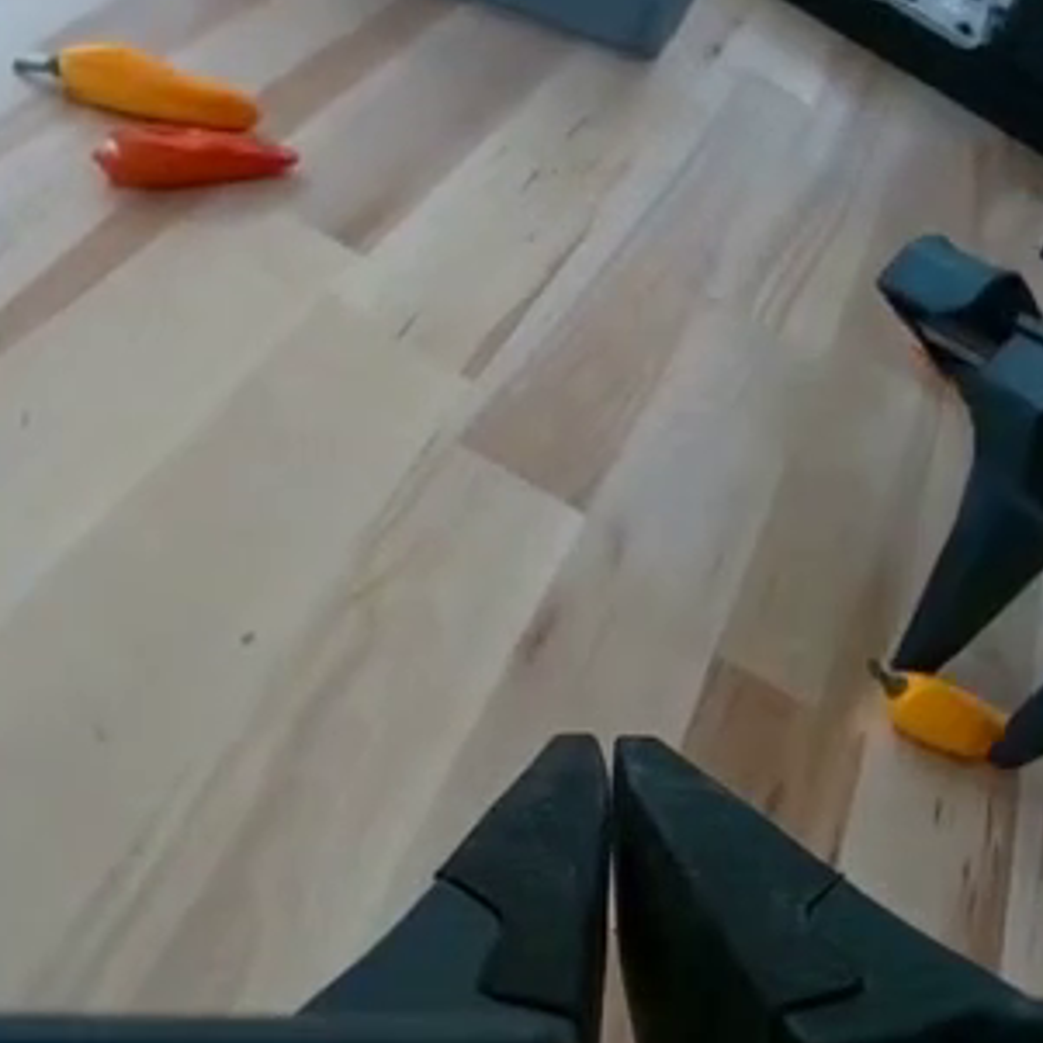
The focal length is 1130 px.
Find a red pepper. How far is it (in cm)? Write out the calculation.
Pixel: (154, 157)
Edge pixels: (95, 157), (296, 157)
Size in the image = 296 − 95 = 201 px
Actual size ≈ 5.6 cm
Depth = focal length × actual size ÷ size in the image = 1130 × 5.6 ÷ 201 = 31.5 cm
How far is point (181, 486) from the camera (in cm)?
25.0
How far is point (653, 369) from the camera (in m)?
0.33
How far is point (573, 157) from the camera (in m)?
0.38
